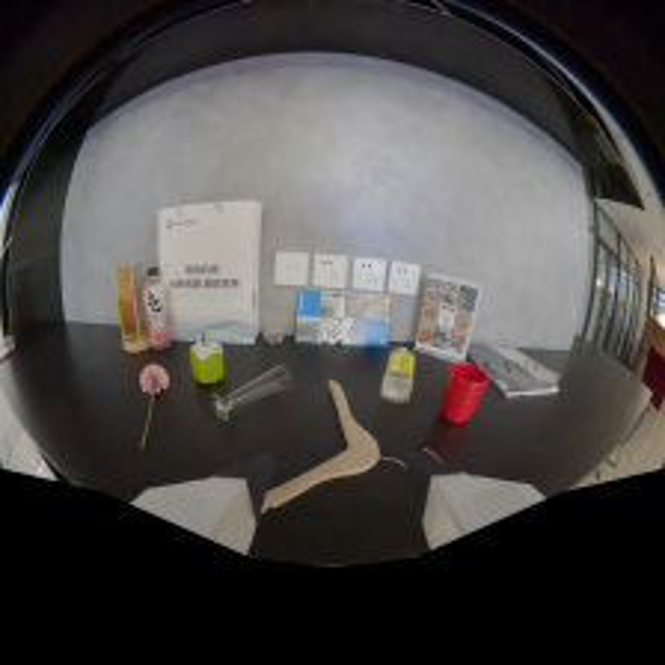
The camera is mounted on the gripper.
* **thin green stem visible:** Yes.
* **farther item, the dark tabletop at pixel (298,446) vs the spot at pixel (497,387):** The spot at pixel (497,387).
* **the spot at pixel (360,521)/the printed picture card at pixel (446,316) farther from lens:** The printed picture card at pixel (446,316).
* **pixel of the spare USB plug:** Not in the image.
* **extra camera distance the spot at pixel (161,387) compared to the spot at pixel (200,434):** 8 centimeters.
